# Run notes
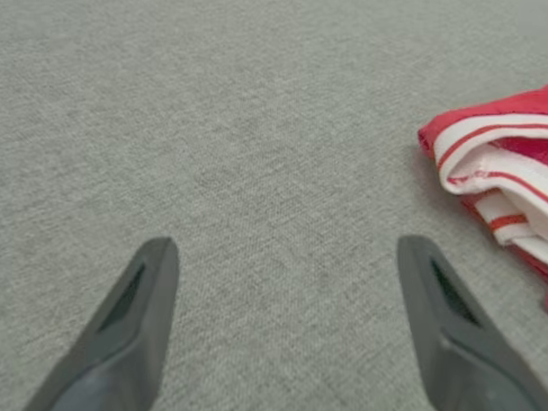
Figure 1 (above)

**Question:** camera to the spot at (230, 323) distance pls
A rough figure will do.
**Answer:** It's roughly 14 cm from the lens.

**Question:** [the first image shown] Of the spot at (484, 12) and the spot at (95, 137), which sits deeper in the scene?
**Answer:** The spot at (484, 12) is more distant.

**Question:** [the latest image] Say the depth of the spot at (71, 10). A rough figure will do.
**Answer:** It's about 26 cm away.

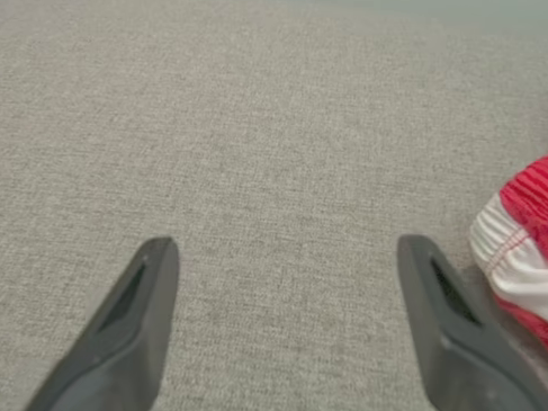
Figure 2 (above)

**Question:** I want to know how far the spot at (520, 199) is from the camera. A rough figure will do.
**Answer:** About 17 cm.

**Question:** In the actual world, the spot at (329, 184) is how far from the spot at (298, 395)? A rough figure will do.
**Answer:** About 10 cm, straight-line.

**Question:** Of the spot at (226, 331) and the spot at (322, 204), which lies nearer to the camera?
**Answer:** Closer: the spot at (226, 331)

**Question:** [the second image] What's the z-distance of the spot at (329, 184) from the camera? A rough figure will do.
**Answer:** Maybe 23 cm.

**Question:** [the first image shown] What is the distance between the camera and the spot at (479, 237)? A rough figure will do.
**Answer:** Depth: 18 cm.

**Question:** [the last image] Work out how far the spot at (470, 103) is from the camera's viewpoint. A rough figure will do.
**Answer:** About 29 cm from the camera.

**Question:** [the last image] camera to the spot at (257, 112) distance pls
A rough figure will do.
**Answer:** 28 cm, roughly.

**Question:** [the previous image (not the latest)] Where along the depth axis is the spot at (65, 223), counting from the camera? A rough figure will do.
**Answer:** I'd say 15 cm.

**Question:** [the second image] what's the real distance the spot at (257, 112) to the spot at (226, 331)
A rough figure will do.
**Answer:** It's about 13 cm.

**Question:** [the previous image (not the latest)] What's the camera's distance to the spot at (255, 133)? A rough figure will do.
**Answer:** Around 20 cm.

